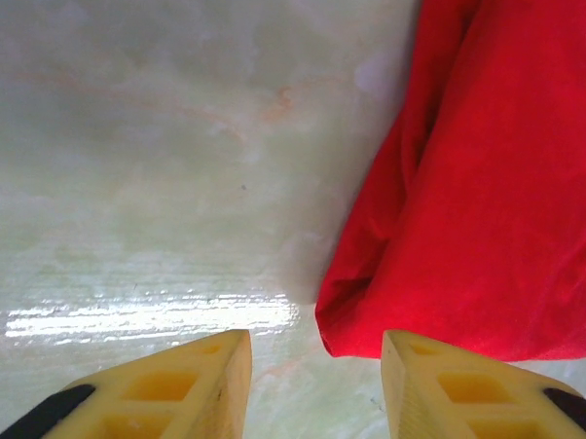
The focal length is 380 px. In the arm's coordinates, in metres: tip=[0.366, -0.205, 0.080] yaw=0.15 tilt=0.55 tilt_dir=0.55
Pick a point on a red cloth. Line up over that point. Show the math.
Red cloth: at (481, 243)
Going straight down, the gripper lands at: (235, 237)
Gap right in the picture ≈ 0.096 m
Gap up in the picture ≈ -0.007 m
Picture right, in the arm's axes = (cos(yaw), sin(yaw)) = (cos(0.15), sin(0.15)) = (0.989, 0.149)
Picture up, in the arm's axes = (-sin(yaw), cos(yaw)) = (-0.149, 0.989)
Move = gap right × picture right + gap up × picture up = 0.096 × (0.989, 0.149) + (-0.007) × (-0.149, 0.989) = (0.096, 0.007) m
Target = tip + move = (0.366, -0.205) + (0.096, 0.007) = (0.462, -0.198) m
Distance to move = √(0.096² + 0.007²) = 0.096 m
Lined up already (within 0.02 m)? 0.096 ≥ 0.02, so no
